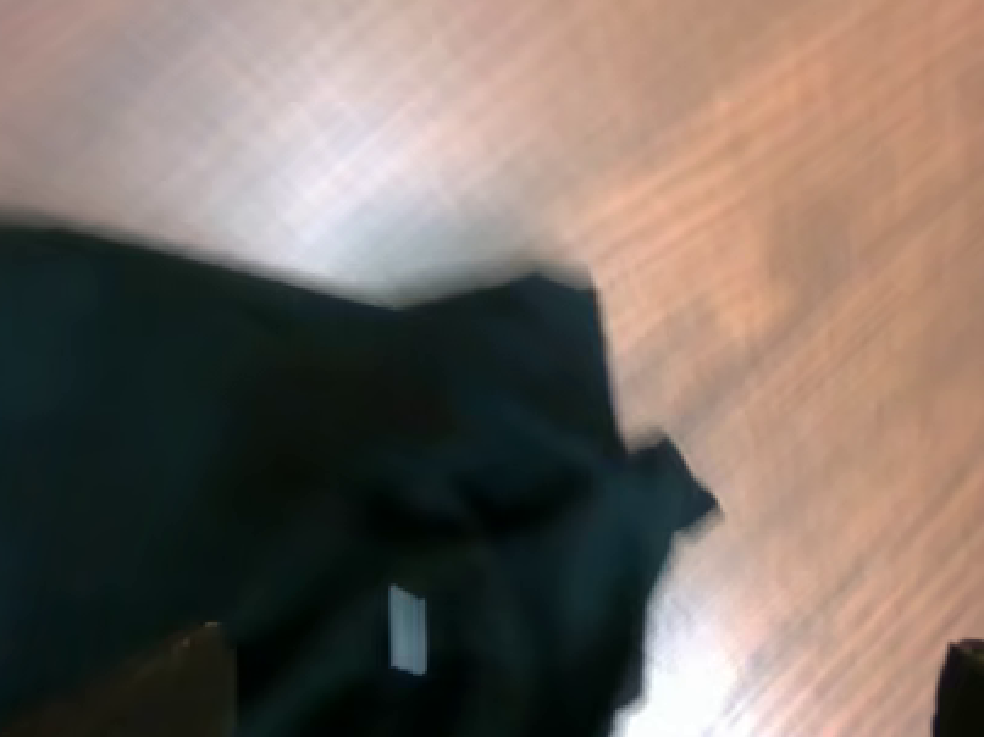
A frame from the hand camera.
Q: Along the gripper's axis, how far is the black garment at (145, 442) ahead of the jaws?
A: I'd say 12.0 cm.
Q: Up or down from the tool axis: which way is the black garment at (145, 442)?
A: It's down.
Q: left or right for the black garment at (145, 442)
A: Pretty sure it's left.
